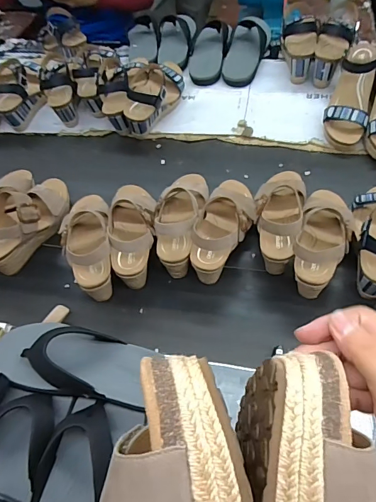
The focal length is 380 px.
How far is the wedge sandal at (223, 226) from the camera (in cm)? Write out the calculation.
Opposite edges: (246, 187), (194, 269)
Physical span ≈ 17.9 cm
Span in pixels = √((246 − 194)² + (269 − 187)²) = 97 px
Distance from the camera = focal length × physical span ÷ span in pixels = 380 × 17.9 ÷ 97 = 70.1 cm
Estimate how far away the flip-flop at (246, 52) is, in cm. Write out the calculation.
Opposite edges: (259, 18), (229, 86)
Physical span ≈ 19.8 cm
Span in pixels = √((259 − 229)² + (86 − 18)²) = 74 px
Distance from the camera = focal length × physical span ÷ span in pixels = 380 × 19.8 ÷ 74 = 101.7 cm
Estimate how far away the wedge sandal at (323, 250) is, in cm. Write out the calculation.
Opposite edges: (335, 193), (307, 299)
Physical span ≈ 18.8 cm
Span in pixels = √((335 − 307)² + (299 − 193)²) = 110 px
Distance from the camera = focal length × physical span ÷ span in pixels = 380 × 18.8 ÷ 110 = 64.9 cm
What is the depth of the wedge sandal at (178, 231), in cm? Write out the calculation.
Opposite edges: (198, 174), (169, 275)
Physical span ≈ 19.5 cm
Span in pixels = √((198 − 169)² + (275 − 174)²) = 105 px
Distance from the camera = focal length × physical span ÷ span in pixels = 380 × 19.5 ÷ 105 = 70.6 cm
